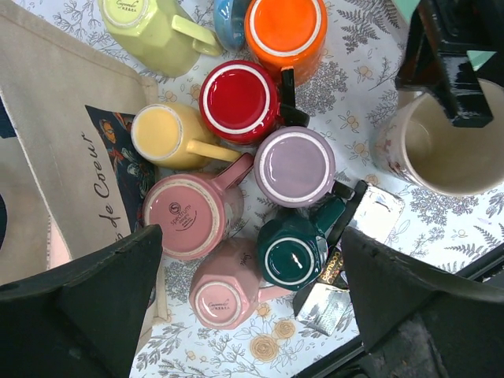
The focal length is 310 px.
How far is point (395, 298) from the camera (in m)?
0.090
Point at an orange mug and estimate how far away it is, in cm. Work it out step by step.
Position in the image: (286, 31)
Endpoints: (247, 42), (324, 42)
Span in pixels = 324 - 247 = 77 px
Physical span ≈ 7.6 cm
Depth = focal length · physical span / span in pixels = 310 · 7.6 / 77 = 30.6 cm
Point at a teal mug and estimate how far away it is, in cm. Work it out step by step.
Position in the image: (291, 239)
Endpoints: (264, 225), (327, 248)
Span in pixels = √((327 - 264)² + (248 - 225)²) = 67 px
Physical span ≈ 6.7 cm
Depth = focal length · physical span / span in pixels = 310 · 6.7 / 67 = 31.0 cm
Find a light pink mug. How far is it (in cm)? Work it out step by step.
Position in the image: (197, 208)
Endpoints: (194, 173), (216, 246)
Span in pixels = √((216 - 194)² + (246 - 173)²) = 76 px
Physical span ≈ 7.4 cm
Depth = focal length · physical span / span in pixels = 310 · 7.4 / 76 = 30.2 cm
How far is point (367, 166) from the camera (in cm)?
38.2
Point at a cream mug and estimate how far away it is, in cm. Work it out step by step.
Position in the image: (170, 135)
Endpoints: (185, 105), (185, 168)
Span in pixels = 168 - 105 = 63 px
Physical span ≈ 6.8 cm
Depth = focal length · physical span / span in pixels = 310 · 6.8 / 63 = 33.5 cm
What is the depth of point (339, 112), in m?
0.381
